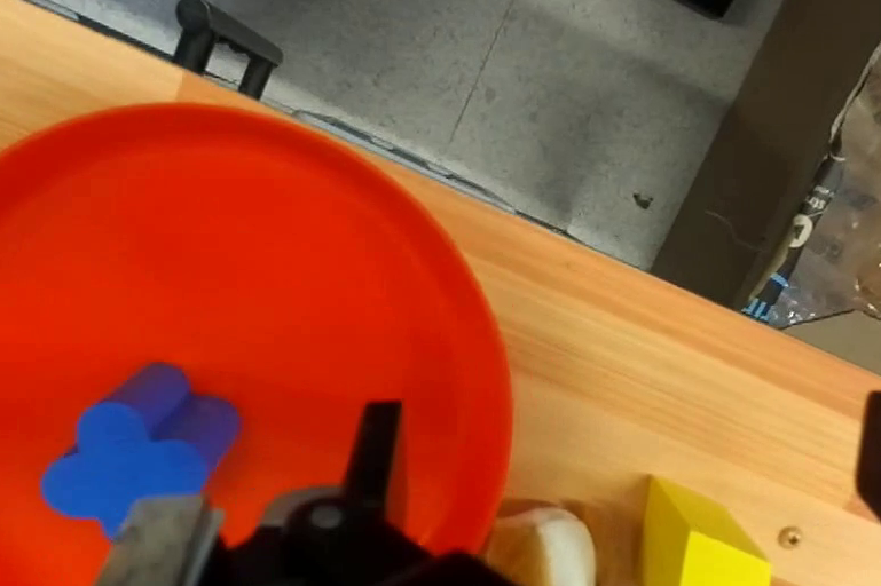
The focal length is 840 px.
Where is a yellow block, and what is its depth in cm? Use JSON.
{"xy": [705, 567], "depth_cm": 25.2}
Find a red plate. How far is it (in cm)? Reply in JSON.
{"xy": [180, 235], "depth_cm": 24.9}
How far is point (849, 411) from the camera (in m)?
0.287
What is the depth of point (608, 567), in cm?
29.2
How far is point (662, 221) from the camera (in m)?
0.892
